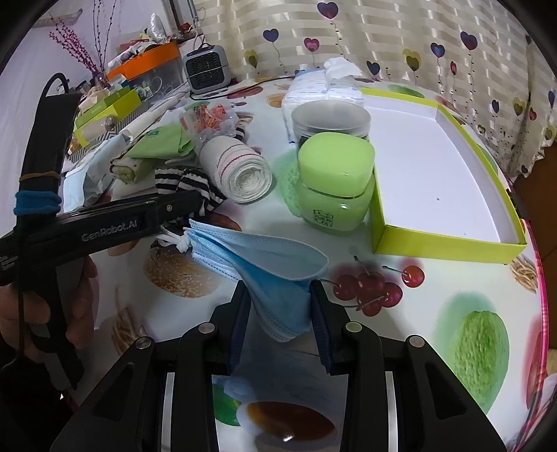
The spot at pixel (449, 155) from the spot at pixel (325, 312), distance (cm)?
26.5
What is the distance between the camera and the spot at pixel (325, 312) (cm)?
8.5
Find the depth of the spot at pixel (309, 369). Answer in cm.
10.8
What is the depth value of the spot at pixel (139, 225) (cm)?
10.5
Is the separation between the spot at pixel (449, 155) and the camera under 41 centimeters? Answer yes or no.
yes
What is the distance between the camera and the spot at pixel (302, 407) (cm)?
9.3
